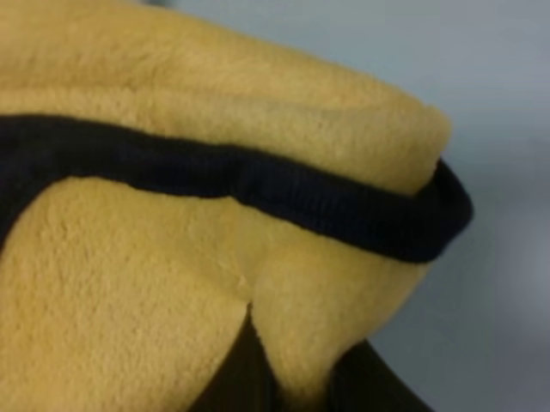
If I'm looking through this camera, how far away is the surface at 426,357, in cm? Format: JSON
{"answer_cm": 21.0}
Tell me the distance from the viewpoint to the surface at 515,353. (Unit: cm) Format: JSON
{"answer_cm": 22.3}
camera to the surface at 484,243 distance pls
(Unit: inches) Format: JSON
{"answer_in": 8.0}
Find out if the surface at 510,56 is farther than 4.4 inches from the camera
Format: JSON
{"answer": true}
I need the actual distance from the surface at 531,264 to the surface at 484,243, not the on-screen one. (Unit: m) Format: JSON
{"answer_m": 0.026}
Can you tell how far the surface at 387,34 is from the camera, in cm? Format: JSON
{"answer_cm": 17.1}
